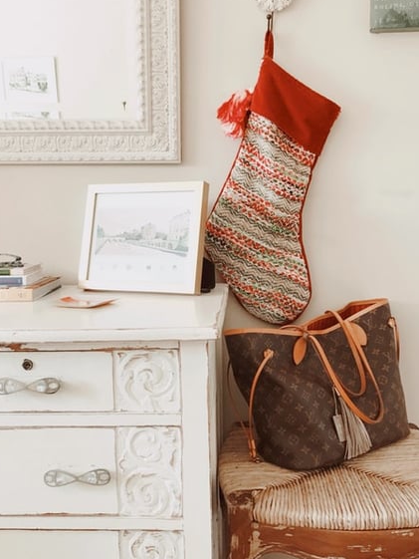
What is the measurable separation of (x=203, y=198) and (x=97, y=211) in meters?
0.28

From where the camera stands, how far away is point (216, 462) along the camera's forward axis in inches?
57.0

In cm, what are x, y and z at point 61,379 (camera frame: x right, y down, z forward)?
(-28, 19, 122)

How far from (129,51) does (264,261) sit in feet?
2.05

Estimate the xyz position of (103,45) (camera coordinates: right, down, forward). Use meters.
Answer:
(-0.27, -0.59, 1.64)

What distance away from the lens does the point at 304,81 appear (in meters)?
1.65

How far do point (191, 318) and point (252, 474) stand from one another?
1.27 feet

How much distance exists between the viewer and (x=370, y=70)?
1635mm

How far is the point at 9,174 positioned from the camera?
5.68 feet

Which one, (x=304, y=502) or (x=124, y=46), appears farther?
(x=124, y=46)

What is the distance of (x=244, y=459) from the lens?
1.45m

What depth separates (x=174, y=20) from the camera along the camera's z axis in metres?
1.61

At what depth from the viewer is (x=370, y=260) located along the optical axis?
67.0 inches

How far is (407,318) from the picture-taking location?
171 cm

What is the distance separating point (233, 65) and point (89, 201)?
0.50 m

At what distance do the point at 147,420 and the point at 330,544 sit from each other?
43 centimetres

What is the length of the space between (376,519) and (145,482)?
17.4 inches

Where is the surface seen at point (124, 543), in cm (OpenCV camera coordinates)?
(-16, 50, 126)

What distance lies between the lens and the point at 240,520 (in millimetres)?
1283

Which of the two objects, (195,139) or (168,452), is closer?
(168,452)

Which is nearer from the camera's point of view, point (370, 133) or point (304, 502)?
point (304, 502)
